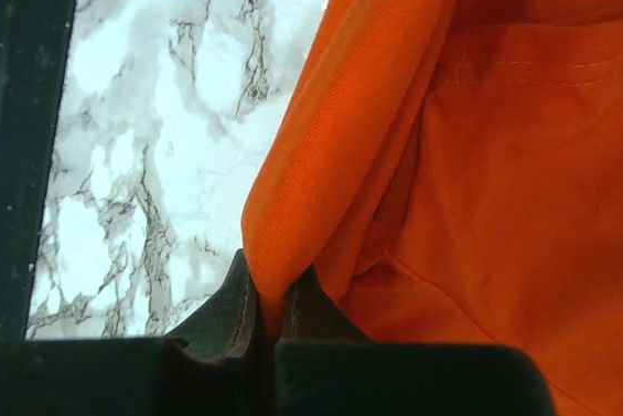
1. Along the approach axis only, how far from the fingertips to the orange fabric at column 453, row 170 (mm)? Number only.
23
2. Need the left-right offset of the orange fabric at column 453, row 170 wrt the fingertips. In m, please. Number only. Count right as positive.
0.060
